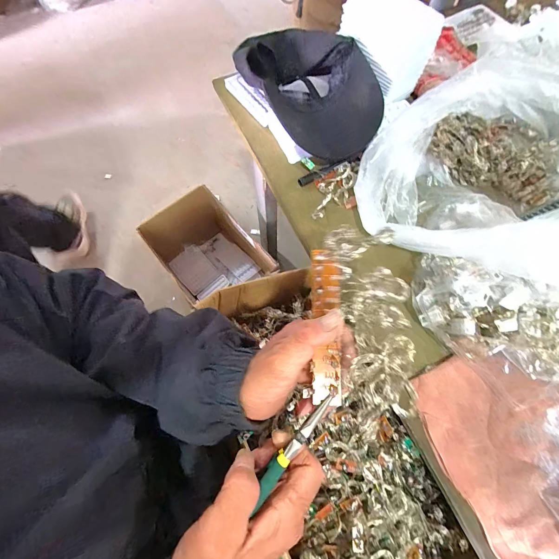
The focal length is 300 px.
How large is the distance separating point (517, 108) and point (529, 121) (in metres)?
0.043

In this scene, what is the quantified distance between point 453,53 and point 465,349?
0.615 meters

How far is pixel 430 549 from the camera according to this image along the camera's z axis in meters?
0.368

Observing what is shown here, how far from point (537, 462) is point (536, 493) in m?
0.031

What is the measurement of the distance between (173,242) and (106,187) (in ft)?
2.239

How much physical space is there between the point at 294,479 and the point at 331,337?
0.107 metres

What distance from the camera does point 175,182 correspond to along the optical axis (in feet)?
4.918

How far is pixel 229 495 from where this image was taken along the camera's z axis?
18.6cm

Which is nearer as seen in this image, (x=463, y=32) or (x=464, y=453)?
(x=464, y=453)

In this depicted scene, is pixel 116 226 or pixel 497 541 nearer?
pixel 497 541

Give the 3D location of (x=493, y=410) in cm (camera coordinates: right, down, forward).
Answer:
(25.1, 15.3, 34.6)

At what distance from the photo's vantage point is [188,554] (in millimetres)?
177

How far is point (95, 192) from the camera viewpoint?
144.1 centimetres

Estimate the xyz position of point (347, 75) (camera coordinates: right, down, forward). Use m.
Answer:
(0.108, -0.321, 0.465)

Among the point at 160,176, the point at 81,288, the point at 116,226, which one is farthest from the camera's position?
the point at 160,176

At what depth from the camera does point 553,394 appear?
35.1 cm

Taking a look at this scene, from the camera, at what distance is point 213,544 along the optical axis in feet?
0.566

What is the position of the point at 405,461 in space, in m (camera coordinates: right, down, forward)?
(0.160, 0.231, 0.374)

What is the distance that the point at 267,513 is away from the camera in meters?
0.194

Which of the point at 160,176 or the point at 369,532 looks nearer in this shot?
the point at 369,532

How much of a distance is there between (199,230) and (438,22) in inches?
32.28

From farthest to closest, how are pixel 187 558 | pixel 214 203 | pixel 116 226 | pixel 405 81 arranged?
pixel 116 226
pixel 214 203
pixel 405 81
pixel 187 558

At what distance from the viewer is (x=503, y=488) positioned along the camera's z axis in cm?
31.8
